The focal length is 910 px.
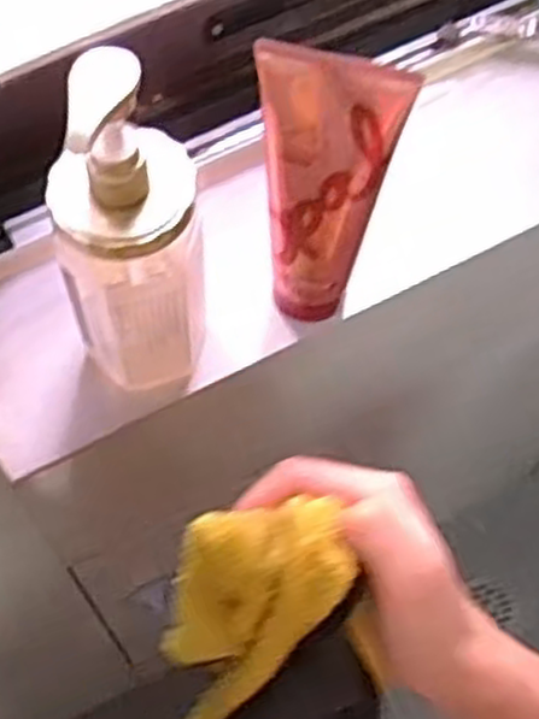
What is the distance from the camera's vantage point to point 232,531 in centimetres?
37.4

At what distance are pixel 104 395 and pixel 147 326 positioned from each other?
8.2 cm

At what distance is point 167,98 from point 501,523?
117.1 centimetres

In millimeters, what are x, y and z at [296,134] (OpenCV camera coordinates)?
(11, -109, 442)

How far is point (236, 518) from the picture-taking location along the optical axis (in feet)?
1.24

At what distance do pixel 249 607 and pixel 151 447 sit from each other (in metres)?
0.83

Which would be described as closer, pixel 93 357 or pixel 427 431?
pixel 93 357

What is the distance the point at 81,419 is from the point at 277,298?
0.465 ft

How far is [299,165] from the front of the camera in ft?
1.50

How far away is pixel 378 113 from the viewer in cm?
42.4

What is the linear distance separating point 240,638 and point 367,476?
89 mm

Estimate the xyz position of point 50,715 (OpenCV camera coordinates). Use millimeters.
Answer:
(-270, 436, 1092)

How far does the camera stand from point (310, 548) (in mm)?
371

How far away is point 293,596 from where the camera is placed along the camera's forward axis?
37.4cm

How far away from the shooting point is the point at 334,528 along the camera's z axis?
374mm

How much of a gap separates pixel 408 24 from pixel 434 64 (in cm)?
5.6

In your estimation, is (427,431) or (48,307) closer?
(48,307)

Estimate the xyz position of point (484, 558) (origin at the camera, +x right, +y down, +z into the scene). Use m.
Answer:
(0.367, 0.347, 1.644)

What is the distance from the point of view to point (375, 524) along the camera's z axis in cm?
38.3

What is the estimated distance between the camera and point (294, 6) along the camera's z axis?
63.3 cm
